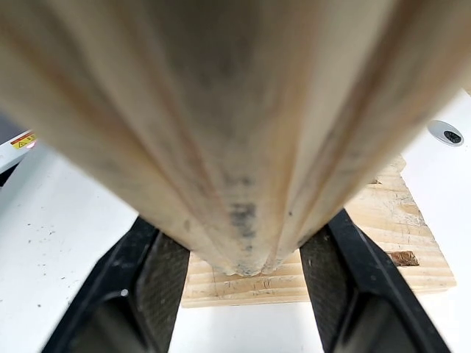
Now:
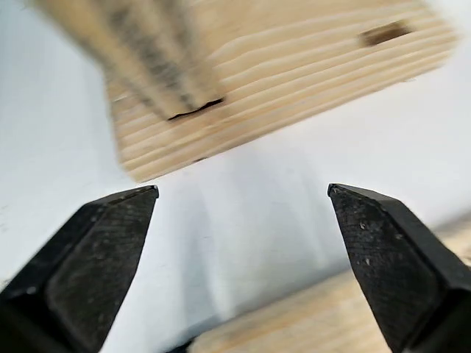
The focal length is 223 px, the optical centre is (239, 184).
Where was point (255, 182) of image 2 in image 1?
[279, 324]
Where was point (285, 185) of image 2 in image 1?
[304, 339]
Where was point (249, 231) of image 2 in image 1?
out of view
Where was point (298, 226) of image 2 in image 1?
out of view
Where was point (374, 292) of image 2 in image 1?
on the gripper
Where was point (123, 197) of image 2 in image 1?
on the gripper
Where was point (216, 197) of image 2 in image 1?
[243, 326]
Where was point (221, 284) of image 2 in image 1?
out of view
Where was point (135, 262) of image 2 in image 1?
on the gripper
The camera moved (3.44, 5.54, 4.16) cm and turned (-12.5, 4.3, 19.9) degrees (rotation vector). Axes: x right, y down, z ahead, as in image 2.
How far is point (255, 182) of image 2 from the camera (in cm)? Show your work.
In image 1: (279, 324)
Lens distortion: small
Without the rotation = (279, 324) rotated by (12.5, -4.3, -19.9) degrees = (292, 247)
Parallax in y = 247 - 182 = 65 px
Pixels from centre = 247 - 184 = 63 px
Depth = (focal length × move down - pixels from centre × move ahead) / parallax = (223 × 5.54 - 63 × 4.16) / 65 = (1235.42 - 262.08) / 65 = 973.34 / 65 = 15.0 cm
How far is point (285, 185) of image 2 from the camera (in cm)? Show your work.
In image 1: (304, 339)
Lens distortion: small
Without the rotation = (304, 339) rotated by (12.5, -4.3, -19.9) degrees = (316, 250)
Parallax in y = 250 - 185 = 65 px
Pixels from centre = 250 - 184 = 66 px
Depth = (focal length × move down - pixels from centre × move ahead) / parallax = (223 × 5.54 - 66 × 4.16) / 65 = (1235.42 - 274.56) / 65 = 960.86 / 65 = 14.8 cm
